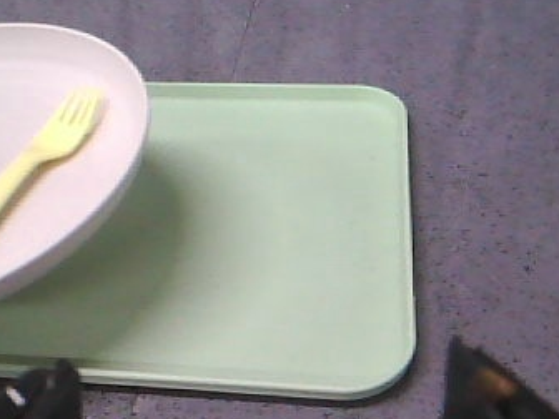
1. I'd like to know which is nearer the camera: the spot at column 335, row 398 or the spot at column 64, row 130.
the spot at column 335, row 398
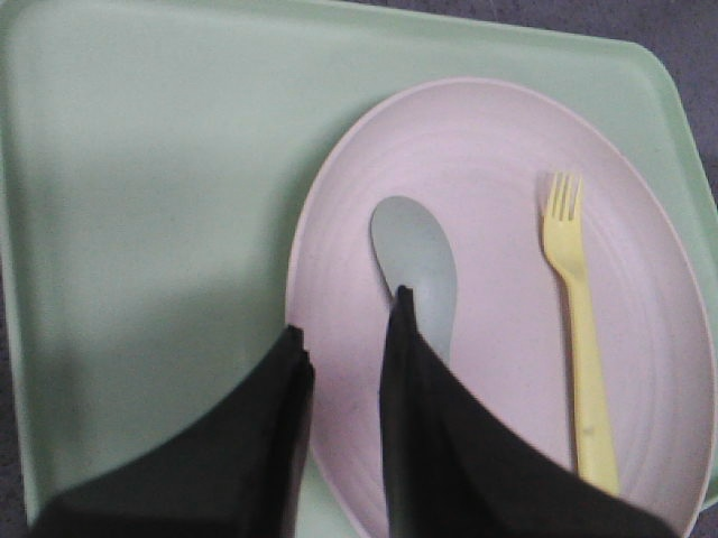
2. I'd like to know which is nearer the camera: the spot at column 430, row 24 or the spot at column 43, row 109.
the spot at column 43, row 109
